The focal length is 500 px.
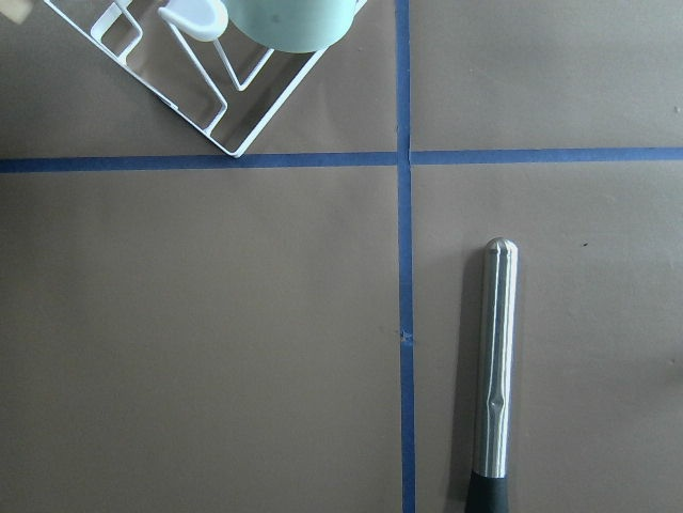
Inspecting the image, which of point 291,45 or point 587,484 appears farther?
point 587,484

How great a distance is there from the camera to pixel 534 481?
383 mm

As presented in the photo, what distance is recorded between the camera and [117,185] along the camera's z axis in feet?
1.177

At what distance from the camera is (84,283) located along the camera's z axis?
362 millimetres

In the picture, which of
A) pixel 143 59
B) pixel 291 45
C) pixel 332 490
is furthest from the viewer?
pixel 332 490

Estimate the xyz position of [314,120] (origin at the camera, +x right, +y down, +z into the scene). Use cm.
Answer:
(-2.0, -10.1, 36.1)

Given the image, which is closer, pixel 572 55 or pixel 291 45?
pixel 291 45

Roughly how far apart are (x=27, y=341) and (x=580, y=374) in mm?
414

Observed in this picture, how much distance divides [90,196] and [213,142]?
0.325ft

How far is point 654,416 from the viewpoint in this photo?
0.382 m

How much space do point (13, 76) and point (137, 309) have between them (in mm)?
187

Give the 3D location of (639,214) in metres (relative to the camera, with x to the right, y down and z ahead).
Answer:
(0.224, -0.034, 0.373)

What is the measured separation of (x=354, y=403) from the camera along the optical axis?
374 millimetres

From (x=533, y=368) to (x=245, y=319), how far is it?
8.65 inches

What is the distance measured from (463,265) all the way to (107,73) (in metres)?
0.293

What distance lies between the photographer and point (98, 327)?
0.364 m

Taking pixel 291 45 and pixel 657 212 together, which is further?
pixel 657 212

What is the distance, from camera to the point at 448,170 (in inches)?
14.42

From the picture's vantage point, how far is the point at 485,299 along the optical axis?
0.366 meters

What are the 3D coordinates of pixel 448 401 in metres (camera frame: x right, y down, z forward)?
(0.081, 0.107, 0.376)

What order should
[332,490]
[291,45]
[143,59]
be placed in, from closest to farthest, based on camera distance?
[291,45] < [143,59] < [332,490]

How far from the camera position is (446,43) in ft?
1.183

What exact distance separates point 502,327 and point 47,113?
0.362 metres
